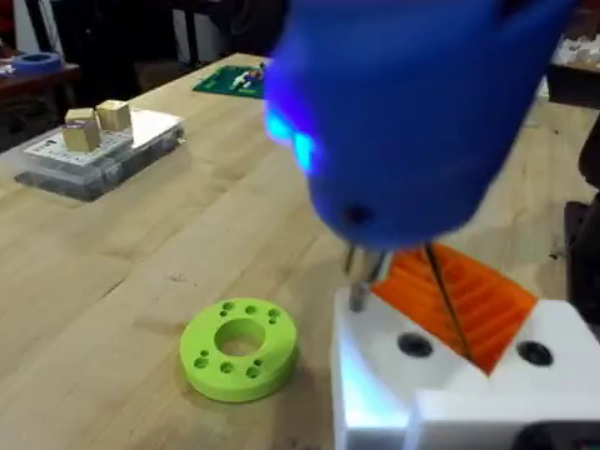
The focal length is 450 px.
Input: Does the gap between the lens and the spot at pixel [139, 186] exceed 0.88 m?
Output: no
Input: What's the camera depth reading for the spot at pixel [366, 195] (m)? A rough figure will do.
Output: I'd estimate 0.07 m.
Input: In this picture, how far from the camera is the spot at pixel [88, 360] (m)? A rough figure will do.
Output: About 0.35 m.
Input: Estimate how far from the lens the spot at pixel [234, 429] is. Answer in m. A rough figure will do.
Output: Looks like 0.31 m.
